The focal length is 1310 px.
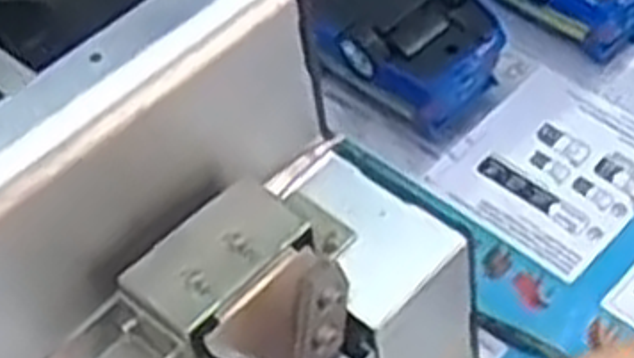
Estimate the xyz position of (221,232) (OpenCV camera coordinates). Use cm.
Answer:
(-2.4, 1.3, 33.7)

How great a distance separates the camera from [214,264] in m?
0.332

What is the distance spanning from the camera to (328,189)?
377 mm

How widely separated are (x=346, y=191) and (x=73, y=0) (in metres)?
0.105

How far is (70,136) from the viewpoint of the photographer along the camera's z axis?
313mm

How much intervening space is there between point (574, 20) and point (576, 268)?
0.102 meters

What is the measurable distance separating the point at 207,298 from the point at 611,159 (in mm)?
200

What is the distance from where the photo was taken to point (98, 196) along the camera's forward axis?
0.343 meters

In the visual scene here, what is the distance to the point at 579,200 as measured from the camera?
18.21 inches

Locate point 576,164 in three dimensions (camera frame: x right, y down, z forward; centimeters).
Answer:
(9.5, -0.5, 47.4)

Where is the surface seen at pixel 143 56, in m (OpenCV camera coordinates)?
(-0.042, -0.030, 0.326)

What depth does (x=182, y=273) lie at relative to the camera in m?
0.330

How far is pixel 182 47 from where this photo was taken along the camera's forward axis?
0.330 m

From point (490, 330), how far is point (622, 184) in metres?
0.078

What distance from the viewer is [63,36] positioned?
0.407 meters

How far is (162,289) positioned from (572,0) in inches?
9.03

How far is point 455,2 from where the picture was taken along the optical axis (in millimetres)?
480

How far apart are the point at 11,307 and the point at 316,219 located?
8.2 centimetres
